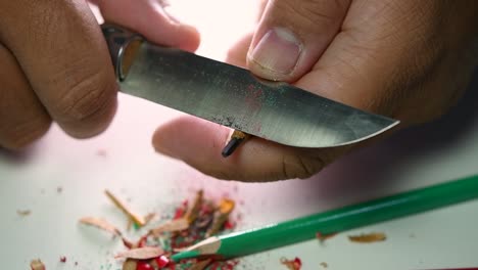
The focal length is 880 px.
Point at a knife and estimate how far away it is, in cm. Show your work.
Location: (234, 95)
Edge pixels: (111, 56), (393, 126)
Size in pixels = √((393 - 111)² + (126 - 56)²) = 291 px
Real size ≈ 8.9 cm
Distance = focal length × real size / size in pixels = 880 × 8.9 / 291 = 26.9 cm
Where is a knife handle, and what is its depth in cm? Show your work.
Location: (122, 47)
Edge pixels: (117, 26), (124, 80)
Size in pixels = √((124 - 117)² + (80 - 26)²) = 54 px
Real size ≈ 1.8 cm
Distance = focal length × real size / size in pixels = 880 × 1.8 / 54 = 29.3 cm
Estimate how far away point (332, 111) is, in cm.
25.4
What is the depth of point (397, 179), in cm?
31.5
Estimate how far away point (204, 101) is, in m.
0.272
